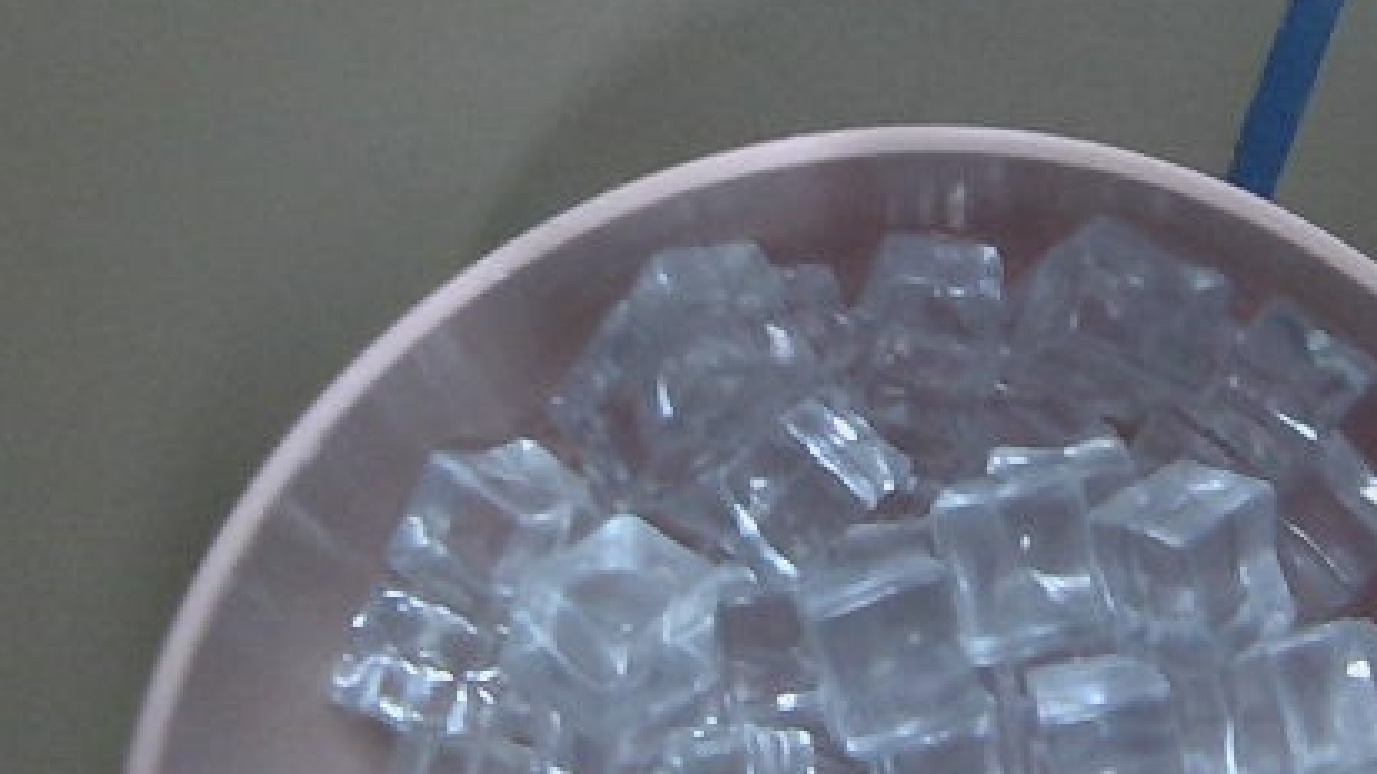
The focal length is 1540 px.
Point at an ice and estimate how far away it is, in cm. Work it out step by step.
Pixel: (1011, 535)
Edges: (1000, 474), (1040, 656)
Span in the image = sqrt((1040 - 1000)^2 + (656 - 474)^2) = 186 px
Real span: about 2.7 cm
Depth = focal length * real span / span in the image = 1540 * 2.7 / 186 = 22.4 cm
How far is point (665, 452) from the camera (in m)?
0.232
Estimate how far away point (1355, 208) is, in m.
0.295
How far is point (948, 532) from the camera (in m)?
0.230
